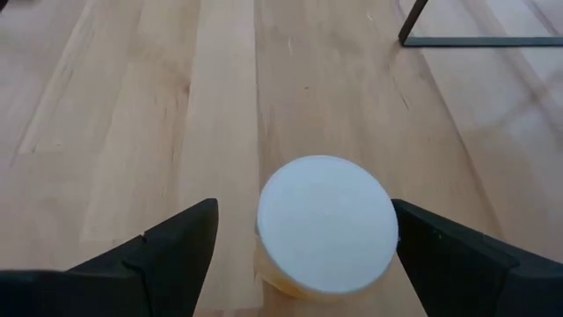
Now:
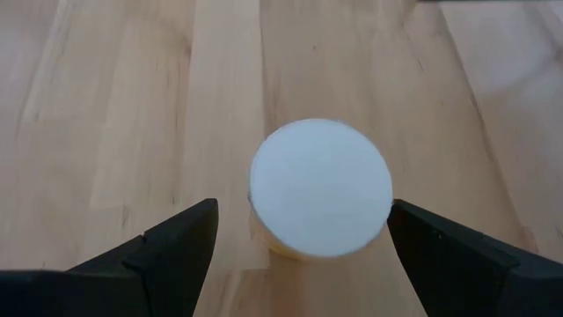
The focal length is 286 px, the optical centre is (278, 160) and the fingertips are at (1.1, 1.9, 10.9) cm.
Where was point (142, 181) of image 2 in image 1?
[135, 213]
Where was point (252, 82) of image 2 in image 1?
[248, 118]
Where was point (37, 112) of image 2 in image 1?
[35, 144]
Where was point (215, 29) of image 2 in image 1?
[213, 70]
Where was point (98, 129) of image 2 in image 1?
[94, 162]
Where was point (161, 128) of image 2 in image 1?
[157, 161]
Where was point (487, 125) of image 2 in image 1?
[474, 161]
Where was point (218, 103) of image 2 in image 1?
[214, 138]
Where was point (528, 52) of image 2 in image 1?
[505, 94]
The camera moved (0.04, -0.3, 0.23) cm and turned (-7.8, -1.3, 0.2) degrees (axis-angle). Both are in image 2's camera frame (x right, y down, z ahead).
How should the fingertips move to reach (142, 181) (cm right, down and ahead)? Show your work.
Match in image 1: (135, 213)
Lens distortion: small
With the camera's turn undone = (135, 213) rotated by (7.8, 1.3, -0.2) degrees = (145, 174)
Shift in y = 174 − 181 = -7 px, too small to triangulate
Estimated depth ≈ 15.1 cm
Right of the camera = (x − centre x) × depth ÷ focal length = (142 − 278) × 15.1 ÷ 286 = -7.2 cm
Down from the camera = (y − centre y) × depth ÷ focal length = (181 − 160) × 15.1 ÷ 286 = 1.1 cm
From the fingertips = (right, down, depth) − fingertips = (-7.2, 1.1, 15.1) − (1.1, 1.9, 10.9) = (-8.3, -0.8, 4.2) cm
Is that point where the fingertips would close? no
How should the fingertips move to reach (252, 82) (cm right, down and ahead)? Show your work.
Match in image 1: (248, 118)
Lens distortion: small
With the camera's turn undone = (248, 118) rotated by (7.8, 1.3, -0.2) degrees = (254, 77)
Shift in y = 77 − 82 = -5 px, too small to triangulate
Estimated depth ≈ 17.8 cm
Right of the camera = (x − centre x) × depth ÷ focal length = (252 − 278) × 17.8 ÷ 286 = -1.6 cm
Down from the camera = (y − centre y) × depth ÷ focal length = (82 − 160) × 17.8 ÷ 286 = -4.9 cm
From the fingertips = (right, down, depth) − fingertips = (-1.6, -4.9, 17.8) − (1.1, 1.9, 10.9) = (-2.7, -6.8, 6.9) cm
Is that point where the fingertips would close? no
